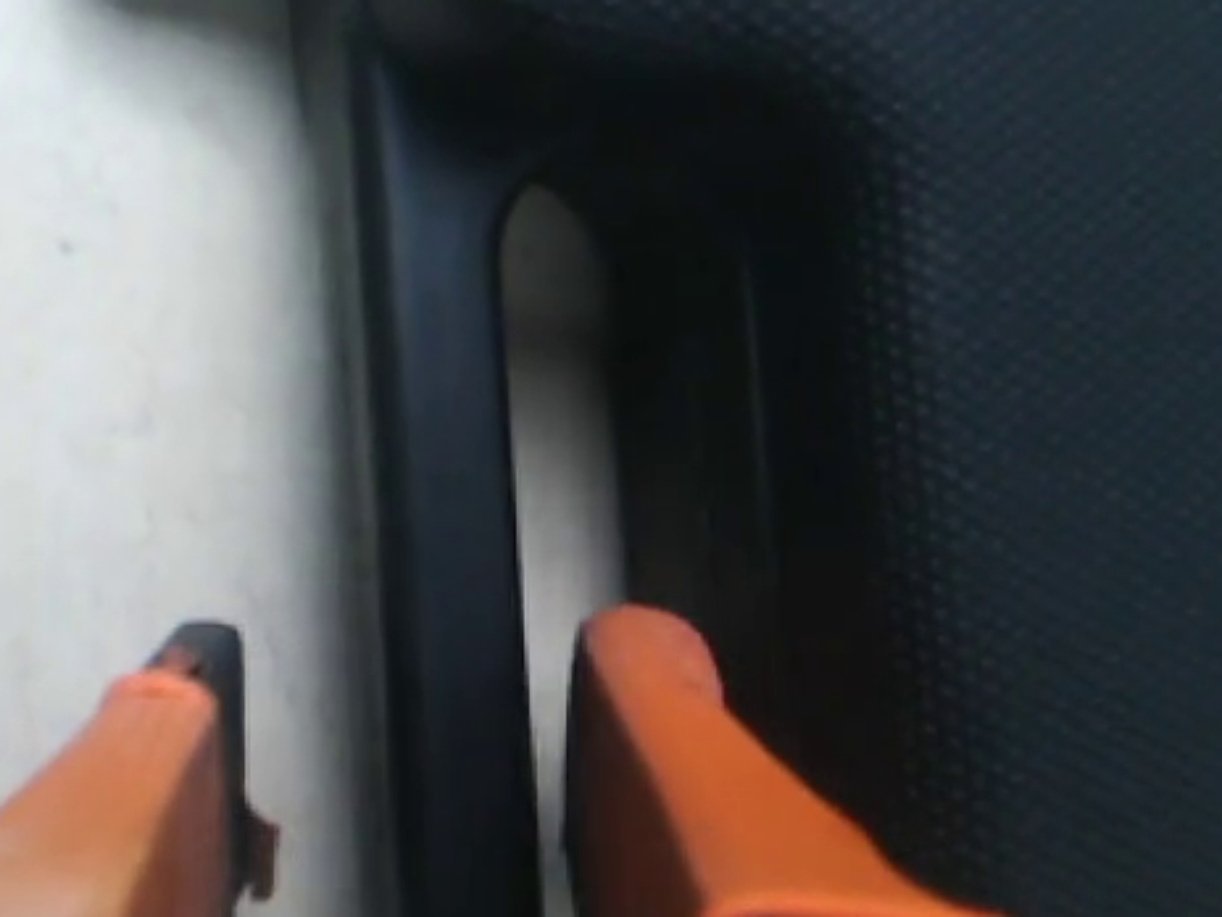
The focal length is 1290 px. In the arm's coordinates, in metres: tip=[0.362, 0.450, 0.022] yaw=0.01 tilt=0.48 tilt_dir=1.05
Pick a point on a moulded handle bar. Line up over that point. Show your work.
Moulded handle bar: at (441, 449)
Where the gripper would land: (413, 712)
Error right in the picture ≈ -0.001 m
Error up in the picture ≈ 0.024 m
Picture right, in the arm's axes = (cos(yaw), sin(yaw)) = (cos(0.01), sin(0.01)) = (1.000, 0.010)
Picture up, in the arm's axes = (-sin(yaw), cos(yaw)) = (-0.010, 1.000)
Move = error right × picture right + error up × picture up = -0.001 × (1.000, 0.010) + 0.024 × (-0.010, 1.000) = (-0.001, 0.024) m
Target = tip + move = (0.362, 0.450) + (-0.001, 0.024) = (0.361, 0.474) m
Length of the move = √((-0.001)² + 0.024²) = 0.024 m
Lined up to begin with (within 0.02 m)? 0.024 ≥ 0.02, so no
